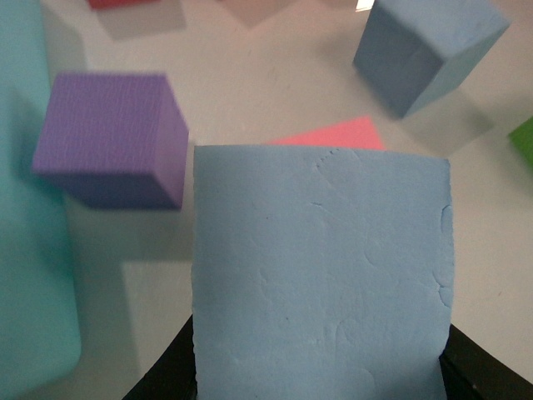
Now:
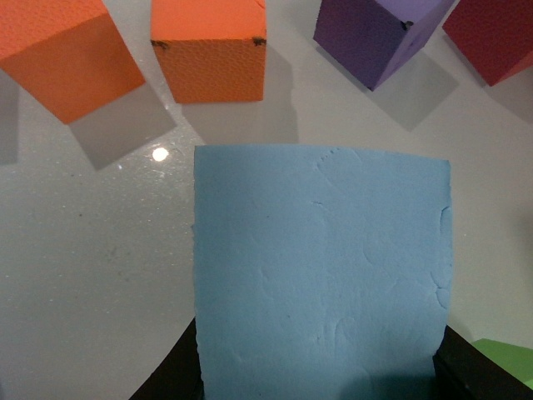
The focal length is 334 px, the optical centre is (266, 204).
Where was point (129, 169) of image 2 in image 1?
[274, 23]
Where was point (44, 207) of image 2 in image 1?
[215, 51]
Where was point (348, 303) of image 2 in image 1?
moved
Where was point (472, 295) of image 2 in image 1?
out of view
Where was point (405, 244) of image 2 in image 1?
moved
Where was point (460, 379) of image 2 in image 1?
on the gripper
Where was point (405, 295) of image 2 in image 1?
moved
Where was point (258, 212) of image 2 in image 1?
moved
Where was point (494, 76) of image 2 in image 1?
out of view
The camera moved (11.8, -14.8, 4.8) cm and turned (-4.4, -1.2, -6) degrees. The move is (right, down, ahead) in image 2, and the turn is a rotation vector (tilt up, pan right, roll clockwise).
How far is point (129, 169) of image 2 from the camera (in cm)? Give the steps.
In image 1: (274, 23)
Lens distortion: small
Without the rotation = (274, 23) rotated by (4.4, 1.2, 6) degrees = (303, -10)
Disparity in y = -10 - 169 = -179 px
Pixels from centre = -10 - 204 = -214 px
Depth = (focal length * move down - pixels from centre * move ahead) / disparity = (334 * (-14.8) - (-214) * 4.8) / (-179) = (-4943.2 - (-1027.2)) / (-179) = -3916 / (-179) = 21.9 cm
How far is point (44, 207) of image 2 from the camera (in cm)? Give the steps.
In image 1: (215, 51)
Lens distortion: small
Without the rotation = (215, 51) rotated by (4.4, 1.2, 6) degrees = (238, 15)
Disparity in x = 238 - 44 = 194 px
Pixels from centre = 238 - 266 = -28 px
Depth = (focal length * move right - pixels from centre * move ahead) / disparity = (334 * 11.8 - (-28) * 4.8) / 194 = (3941.2 - (-134.4)) / 194 = 4075.6 / 194 = 21.0 cm
